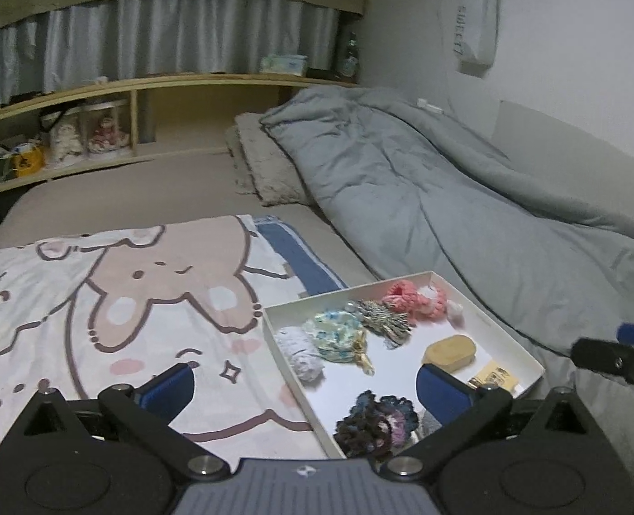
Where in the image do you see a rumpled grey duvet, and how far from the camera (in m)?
[464,193], 0.707 m

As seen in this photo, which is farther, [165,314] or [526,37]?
[526,37]

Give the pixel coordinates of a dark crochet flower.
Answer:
(374, 423)

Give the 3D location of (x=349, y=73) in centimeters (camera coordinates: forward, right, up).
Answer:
(139.2, 15.3, 85.4)

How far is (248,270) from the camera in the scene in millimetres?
578

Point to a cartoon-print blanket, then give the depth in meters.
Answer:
(102, 301), 0.460 meters

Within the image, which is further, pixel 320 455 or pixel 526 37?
pixel 526 37

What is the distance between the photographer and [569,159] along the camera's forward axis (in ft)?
2.38

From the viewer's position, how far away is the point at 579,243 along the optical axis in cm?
54.2

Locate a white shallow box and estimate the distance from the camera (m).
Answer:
[527,356], 0.399 m

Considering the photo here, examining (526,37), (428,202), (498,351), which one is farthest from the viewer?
(526,37)

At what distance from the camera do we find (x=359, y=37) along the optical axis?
4.617ft

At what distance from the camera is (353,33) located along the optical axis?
1328 mm

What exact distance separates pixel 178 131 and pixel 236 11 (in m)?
0.60

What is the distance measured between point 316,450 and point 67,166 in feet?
4.01

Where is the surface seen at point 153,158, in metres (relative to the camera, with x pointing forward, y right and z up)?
(1.073, -0.580, 0.366)

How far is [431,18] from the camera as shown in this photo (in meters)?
1.04

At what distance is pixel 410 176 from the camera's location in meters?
0.77

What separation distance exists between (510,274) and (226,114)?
128.6 centimetres

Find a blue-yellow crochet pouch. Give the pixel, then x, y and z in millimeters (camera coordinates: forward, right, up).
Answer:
(337, 335), at (440, 28, -104)

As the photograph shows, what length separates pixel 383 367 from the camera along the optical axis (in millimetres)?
429

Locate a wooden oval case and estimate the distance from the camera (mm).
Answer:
[450, 351], 430 mm

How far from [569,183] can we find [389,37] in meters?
1.01
